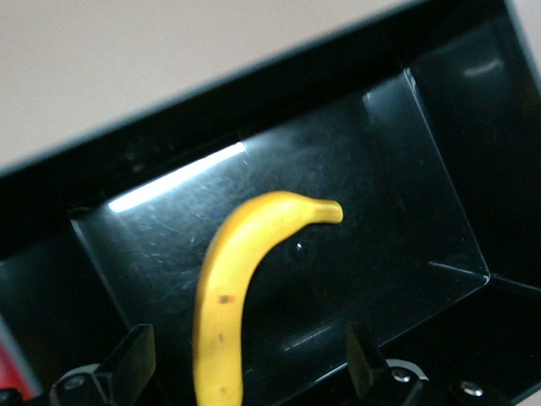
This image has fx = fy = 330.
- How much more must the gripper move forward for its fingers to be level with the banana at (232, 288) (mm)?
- 63 mm
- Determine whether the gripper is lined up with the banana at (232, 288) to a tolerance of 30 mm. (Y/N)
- Y
